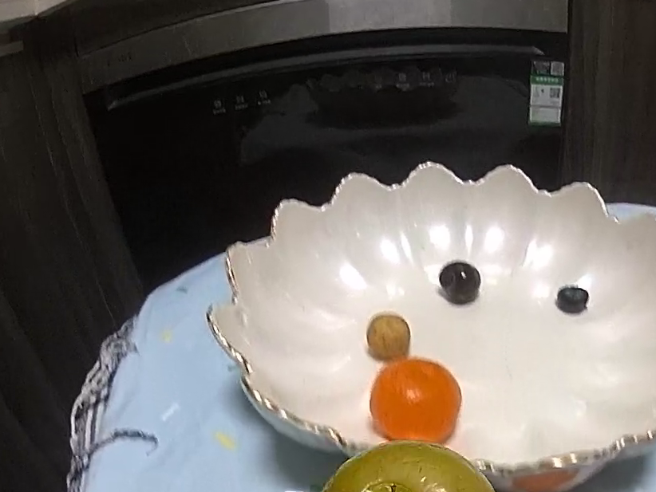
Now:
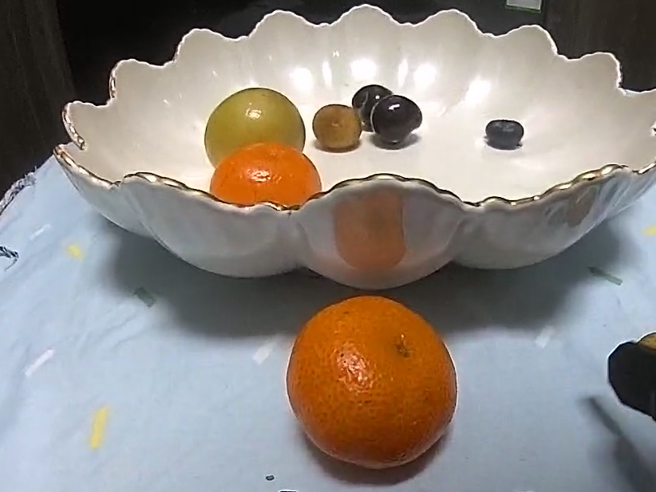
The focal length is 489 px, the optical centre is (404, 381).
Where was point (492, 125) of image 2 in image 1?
[562, 293]
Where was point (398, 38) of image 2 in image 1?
[465, 200]
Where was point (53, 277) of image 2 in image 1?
[212, 469]
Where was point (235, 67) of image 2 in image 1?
[330, 245]
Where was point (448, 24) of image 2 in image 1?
[506, 182]
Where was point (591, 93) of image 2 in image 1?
[642, 255]
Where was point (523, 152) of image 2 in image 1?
[590, 316]
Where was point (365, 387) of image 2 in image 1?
out of view
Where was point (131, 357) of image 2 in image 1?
out of view
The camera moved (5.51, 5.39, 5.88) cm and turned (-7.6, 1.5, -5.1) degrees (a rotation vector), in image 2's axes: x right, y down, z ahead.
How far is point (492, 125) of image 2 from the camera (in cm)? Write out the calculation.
In image 1: (562, 293)
Lens distortion: too large to triangulate
Estimated depth ≈ 24.5 cm
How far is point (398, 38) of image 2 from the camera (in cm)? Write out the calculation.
In image 1: (465, 200)
Lens distortion: too large to triangulate
Estimated depth ≈ 27.7 cm
